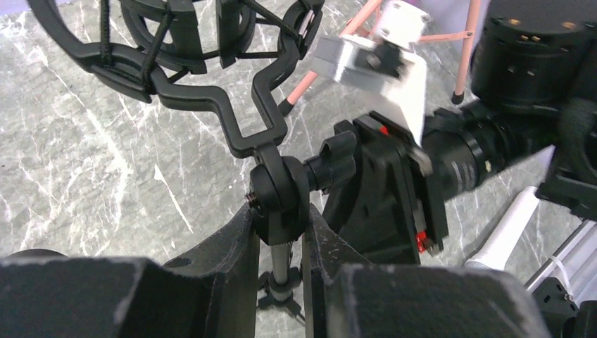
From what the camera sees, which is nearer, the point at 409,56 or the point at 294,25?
the point at 294,25

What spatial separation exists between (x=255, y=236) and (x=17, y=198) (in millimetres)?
373

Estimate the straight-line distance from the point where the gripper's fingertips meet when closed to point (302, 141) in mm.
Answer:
313

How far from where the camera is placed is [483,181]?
0.206 m

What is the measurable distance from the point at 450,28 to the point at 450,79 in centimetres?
13.6

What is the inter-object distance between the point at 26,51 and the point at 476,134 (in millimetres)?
523

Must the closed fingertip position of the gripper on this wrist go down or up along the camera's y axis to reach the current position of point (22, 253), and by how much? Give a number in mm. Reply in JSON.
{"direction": "down", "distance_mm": 72}

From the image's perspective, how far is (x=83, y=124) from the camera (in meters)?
0.381

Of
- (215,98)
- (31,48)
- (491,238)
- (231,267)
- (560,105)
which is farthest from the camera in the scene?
(491,238)

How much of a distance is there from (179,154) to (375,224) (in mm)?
295

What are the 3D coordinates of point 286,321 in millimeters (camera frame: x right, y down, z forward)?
(-14, 187, 375)

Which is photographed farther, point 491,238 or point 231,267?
point 491,238

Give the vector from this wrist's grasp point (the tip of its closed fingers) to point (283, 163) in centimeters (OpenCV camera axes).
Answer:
(0.1, -2.0, -3.9)

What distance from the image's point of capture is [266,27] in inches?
19.73

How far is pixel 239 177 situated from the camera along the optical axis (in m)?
0.414

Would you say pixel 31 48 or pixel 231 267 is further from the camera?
pixel 31 48

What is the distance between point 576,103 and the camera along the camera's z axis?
0.174 metres

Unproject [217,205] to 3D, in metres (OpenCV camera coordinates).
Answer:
(-0.104, 0.045, 0.396)

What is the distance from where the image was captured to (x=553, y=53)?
0.155m

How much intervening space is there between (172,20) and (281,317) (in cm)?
35.9

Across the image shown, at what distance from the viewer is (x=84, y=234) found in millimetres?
346

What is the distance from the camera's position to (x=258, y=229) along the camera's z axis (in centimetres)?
12.3

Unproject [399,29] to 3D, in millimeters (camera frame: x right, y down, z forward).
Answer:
(52, -72, 154)

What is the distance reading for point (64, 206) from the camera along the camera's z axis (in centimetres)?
34.9

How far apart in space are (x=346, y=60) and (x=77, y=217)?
1.172 feet

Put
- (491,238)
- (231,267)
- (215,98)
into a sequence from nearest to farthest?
1. (231,267)
2. (215,98)
3. (491,238)

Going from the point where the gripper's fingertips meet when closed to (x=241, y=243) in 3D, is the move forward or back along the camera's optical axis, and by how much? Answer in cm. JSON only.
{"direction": "back", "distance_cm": 5.8}
